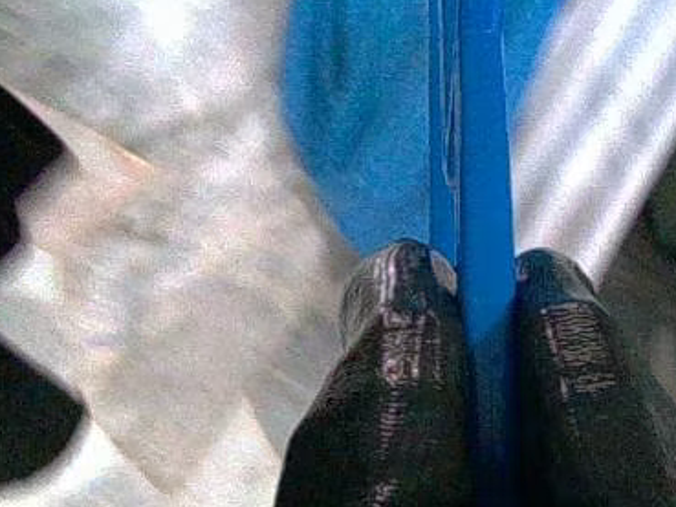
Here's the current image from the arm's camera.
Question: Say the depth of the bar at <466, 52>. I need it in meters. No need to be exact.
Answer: 0.10 meters

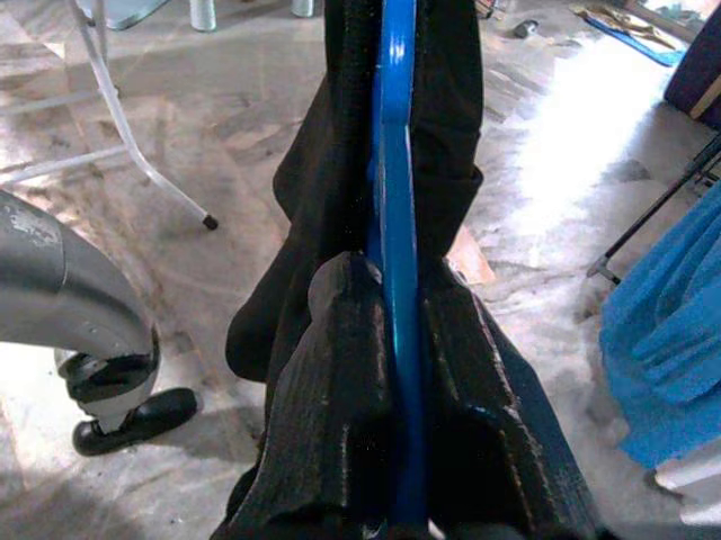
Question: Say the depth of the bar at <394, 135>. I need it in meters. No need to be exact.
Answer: 0.09 meters

